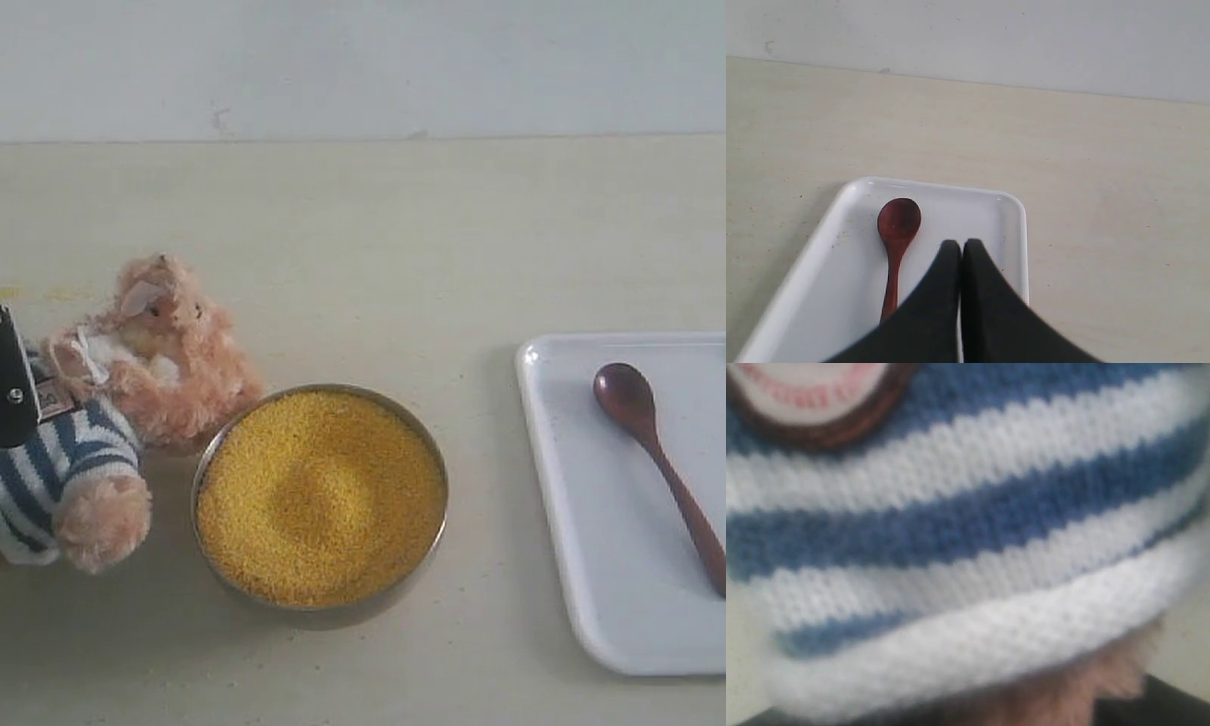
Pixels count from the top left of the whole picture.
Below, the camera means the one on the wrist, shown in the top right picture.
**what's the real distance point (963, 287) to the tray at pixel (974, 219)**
0.295 metres

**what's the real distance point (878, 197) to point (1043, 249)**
0.182 metres

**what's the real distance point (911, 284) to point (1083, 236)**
0.176 metres

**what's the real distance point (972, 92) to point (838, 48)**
0.250 metres

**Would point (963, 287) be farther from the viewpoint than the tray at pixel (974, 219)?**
No

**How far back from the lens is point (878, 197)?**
0.404 metres

